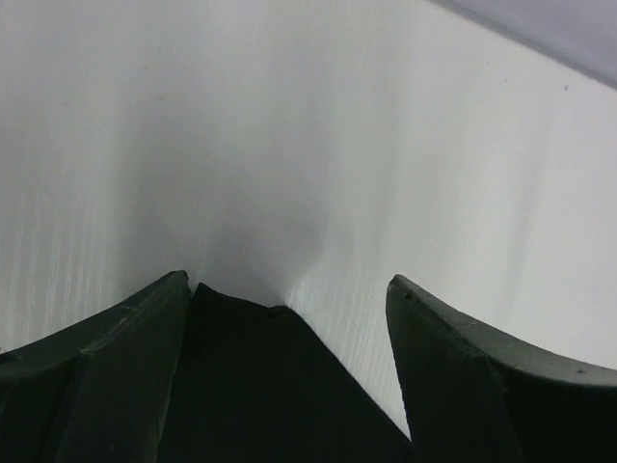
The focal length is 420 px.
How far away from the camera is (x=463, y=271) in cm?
21.4

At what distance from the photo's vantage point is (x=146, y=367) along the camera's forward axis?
0.341ft

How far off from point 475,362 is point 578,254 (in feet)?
0.720

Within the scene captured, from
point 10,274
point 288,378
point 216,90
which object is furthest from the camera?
point 288,378

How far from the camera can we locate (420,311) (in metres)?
0.111

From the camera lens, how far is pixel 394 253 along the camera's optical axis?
192 mm

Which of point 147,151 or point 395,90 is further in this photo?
point 395,90

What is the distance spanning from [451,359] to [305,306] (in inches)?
3.54

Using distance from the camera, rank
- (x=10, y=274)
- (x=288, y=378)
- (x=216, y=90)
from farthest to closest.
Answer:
(x=288, y=378) > (x=216, y=90) > (x=10, y=274)

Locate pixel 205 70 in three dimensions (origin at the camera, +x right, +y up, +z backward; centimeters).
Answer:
(-3.6, 5.6, -14.4)

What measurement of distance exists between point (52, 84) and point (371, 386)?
0.176 metres

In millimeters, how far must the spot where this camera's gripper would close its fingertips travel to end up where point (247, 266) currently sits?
19

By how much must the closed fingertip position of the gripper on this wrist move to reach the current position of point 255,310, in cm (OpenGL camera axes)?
(-1.2, -1.2, -1.5)

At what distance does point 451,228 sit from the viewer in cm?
20.6

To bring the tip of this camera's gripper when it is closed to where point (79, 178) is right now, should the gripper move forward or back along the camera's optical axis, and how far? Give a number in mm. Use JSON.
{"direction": "back", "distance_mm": 19}

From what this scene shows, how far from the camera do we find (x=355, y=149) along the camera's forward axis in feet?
0.577

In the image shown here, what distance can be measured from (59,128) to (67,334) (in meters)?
0.071

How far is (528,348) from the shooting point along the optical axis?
0.086 metres

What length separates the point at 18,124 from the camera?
12.0 centimetres

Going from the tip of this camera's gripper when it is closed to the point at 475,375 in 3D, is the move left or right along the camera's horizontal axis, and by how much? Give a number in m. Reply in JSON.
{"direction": "right", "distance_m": 0.040}

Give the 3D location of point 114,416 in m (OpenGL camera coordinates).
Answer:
(-0.041, -0.039, -0.085)

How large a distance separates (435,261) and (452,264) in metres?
0.012

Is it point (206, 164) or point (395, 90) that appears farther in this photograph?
point (395, 90)

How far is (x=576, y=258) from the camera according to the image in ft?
0.839

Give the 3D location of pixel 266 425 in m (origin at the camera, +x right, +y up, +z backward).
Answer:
(-0.018, -0.081, -0.173)

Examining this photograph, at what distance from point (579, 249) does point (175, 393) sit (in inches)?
9.46

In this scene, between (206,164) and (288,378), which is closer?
(206,164)
